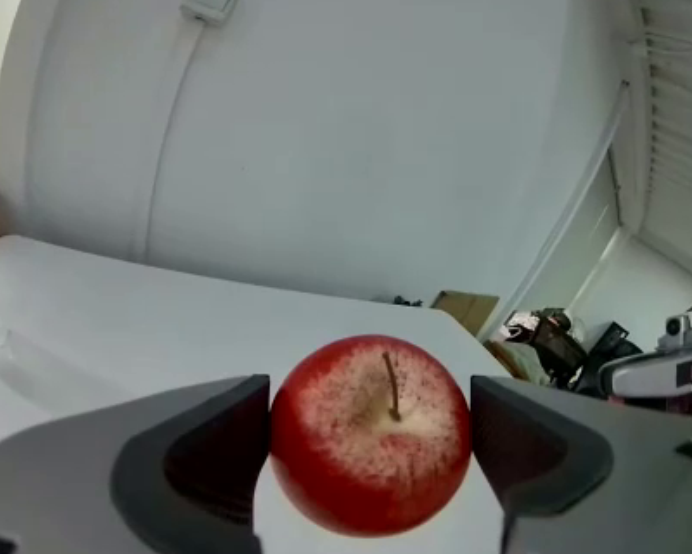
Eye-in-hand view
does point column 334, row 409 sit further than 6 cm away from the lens Yes
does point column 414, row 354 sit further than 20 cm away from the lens No
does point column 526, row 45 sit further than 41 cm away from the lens Yes
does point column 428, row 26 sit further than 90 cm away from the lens No
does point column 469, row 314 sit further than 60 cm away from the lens Yes
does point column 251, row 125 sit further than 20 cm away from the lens Yes
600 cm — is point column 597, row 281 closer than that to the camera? Yes
